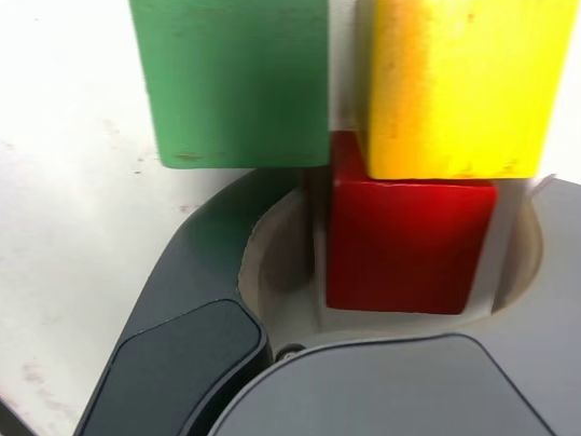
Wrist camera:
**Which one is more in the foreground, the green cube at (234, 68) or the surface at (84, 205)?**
the green cube at (234, 68)

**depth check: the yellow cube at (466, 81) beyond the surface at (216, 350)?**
yes

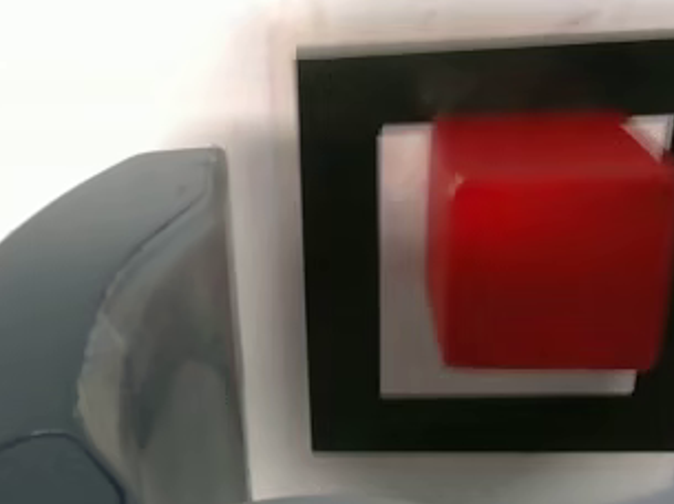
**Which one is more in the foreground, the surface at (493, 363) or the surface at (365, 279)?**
the surface at (493, 363)

